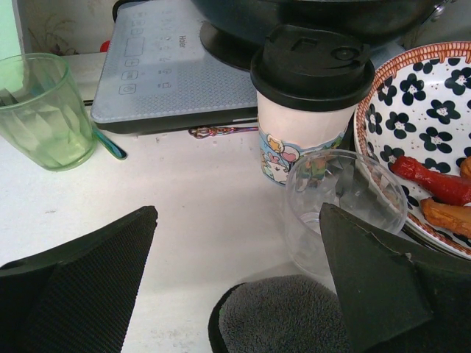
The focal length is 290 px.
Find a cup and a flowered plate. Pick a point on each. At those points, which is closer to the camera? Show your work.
Cup: at (45, 121), depth ≈ 24.4 cm
Flowered plate: at (414, 114), depth ≈ 27.2 cm
Depths: 24.4 < 27.2
Answer: cup
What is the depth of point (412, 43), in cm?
42.2
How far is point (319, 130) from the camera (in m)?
0.21
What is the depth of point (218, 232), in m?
0.25
